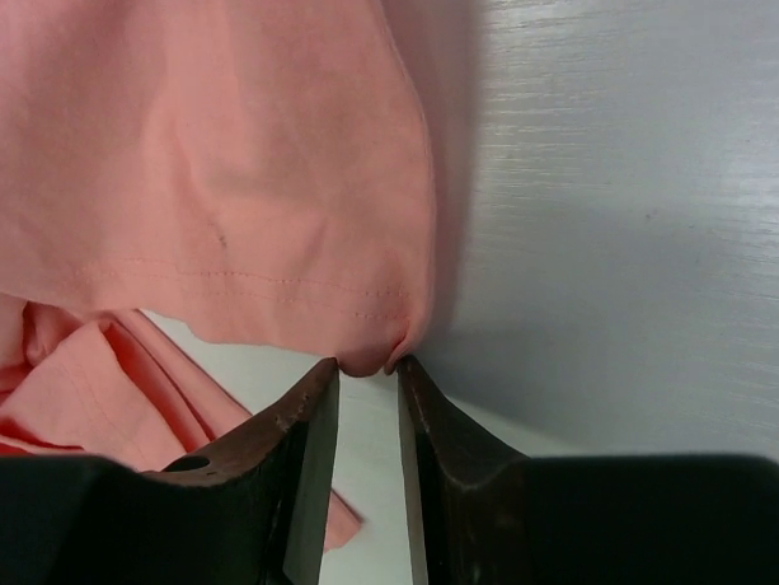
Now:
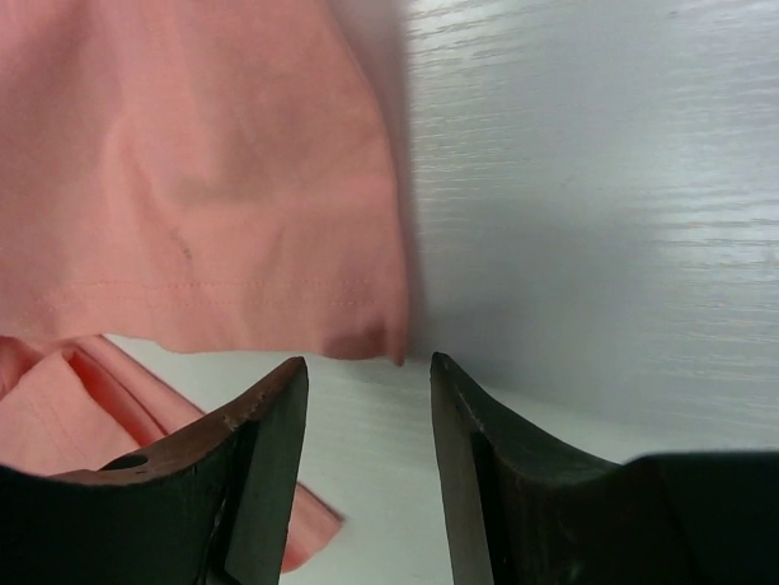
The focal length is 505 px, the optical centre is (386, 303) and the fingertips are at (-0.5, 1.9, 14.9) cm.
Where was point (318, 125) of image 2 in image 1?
[365, 132]
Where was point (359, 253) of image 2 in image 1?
[393, 264]
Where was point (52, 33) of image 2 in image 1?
[98, 2]
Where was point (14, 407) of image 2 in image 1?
[51, 372]
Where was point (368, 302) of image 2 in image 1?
[396, 313]
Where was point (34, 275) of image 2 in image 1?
[73, 246]
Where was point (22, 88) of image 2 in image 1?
[65, 59]
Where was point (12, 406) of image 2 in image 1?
[49, 371]
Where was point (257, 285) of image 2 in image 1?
[291, 283]
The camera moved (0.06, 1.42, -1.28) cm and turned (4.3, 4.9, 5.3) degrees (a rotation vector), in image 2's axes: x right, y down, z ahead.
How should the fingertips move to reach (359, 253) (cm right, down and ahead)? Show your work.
Match in image 1: (393, 264)
Lens distortion: small
Without the rotation = (393, 264) rotated by (-4.3, -4.9, -5.3) degrees = (348, 303)
Parallax in y = 303 − 253 = 50 px
Pixels from centre = 303 − 303 = 0 px
Depth = (focal length × move down − pixels from centre × move ahead) ÷ parallax = (505 × 1.42 − 0 × (-1.28)) ÷ 50 = (717.1 − 0) ÷ 50 = 717.1 ÷ 50 = 14.3 cm
Right of the camera = (x − centre x) × depth ÷ focal length = (359 − 386) × 14.3 ÷ 505 = -0.8 cm
Down from the camera = (y − centre y) × depth ÷ focal length = (253 − 303) × 14.3 ÷ 505 = -1.4 cm
From the fingertips = (right, down, depth) − fingertips = (-0.8, -1.4, 14.3) − (-0.5, 1.9, 14.9) = (-0.3, -3.3, -0.6) cm
Would closing now pinch that exact spot? no
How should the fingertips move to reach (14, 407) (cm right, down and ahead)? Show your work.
Match in image 1: (51, 372)
Lens distortion: small
Without the rotation = (51, 372) rotated by (-4.3, -4.9, -5.3) degrees = (-11, 452)
Parallax in y = 452 − 407 = 45 px
Pixels from centre = 452 − 303 = 149 px
Depth = (focal length × move down − pixels from centre × move ahead) ÷ parallax = (505 × 1.42 − 149 × (-1.28)) ÷ 45 = (717.1 − (-190.72)) ÷ 45 = 907.82 ÷ 45 = 20.2 cm
Right of the camera ≈ -15.1 cm
Down from the camera ≈ 4.2 cm
From the fingertips = (right, down, depth) − fingertips = (-15.1, 4.2, 20.2) − (-0.5, 1.9, 14.9) = (-14.6, 2.3, 5.3) cm
Would closing now pinch that exact spot? no
